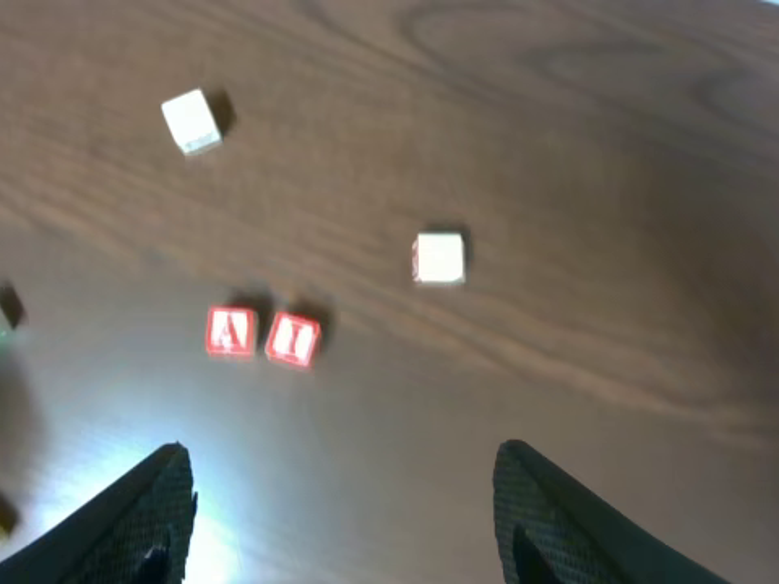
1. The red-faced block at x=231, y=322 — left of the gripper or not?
Yes.
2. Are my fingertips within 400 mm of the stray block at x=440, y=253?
Yes.
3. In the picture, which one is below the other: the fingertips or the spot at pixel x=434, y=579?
The spot at pixel x=434, y=579.
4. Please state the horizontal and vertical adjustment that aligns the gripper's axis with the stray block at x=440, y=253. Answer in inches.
2.8 right, 2.3 down
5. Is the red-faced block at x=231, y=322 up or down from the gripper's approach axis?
down
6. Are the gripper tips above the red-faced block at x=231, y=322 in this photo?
No.
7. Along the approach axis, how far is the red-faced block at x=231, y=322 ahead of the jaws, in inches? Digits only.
9.6
